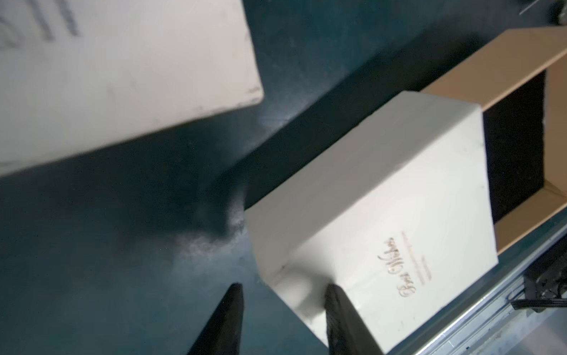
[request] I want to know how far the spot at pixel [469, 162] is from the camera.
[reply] 8.9 centimetres, roughly.
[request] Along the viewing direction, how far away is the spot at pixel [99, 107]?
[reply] The depth is 7.1 centimetres.
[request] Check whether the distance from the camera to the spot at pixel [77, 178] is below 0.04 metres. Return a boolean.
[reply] False
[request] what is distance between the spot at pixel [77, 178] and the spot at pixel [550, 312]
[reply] Roughly 44.9 centimetres.
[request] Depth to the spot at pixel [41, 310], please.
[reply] Maybe 9.5 centimetres.
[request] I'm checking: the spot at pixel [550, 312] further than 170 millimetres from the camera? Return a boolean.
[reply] True
